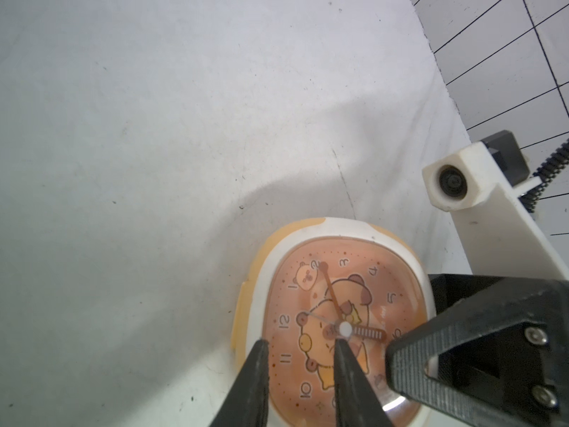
The scene depth at the point at 297,100 is 18 centimeters.
The point at 261,307 lies at roughly 10 centimeters from the camera.
From where the picture was taken, the point at 508,148 is about 13 centimeters away.
Seen from the camera, the point at 333,20 lies at a depth of 23 centimeters.
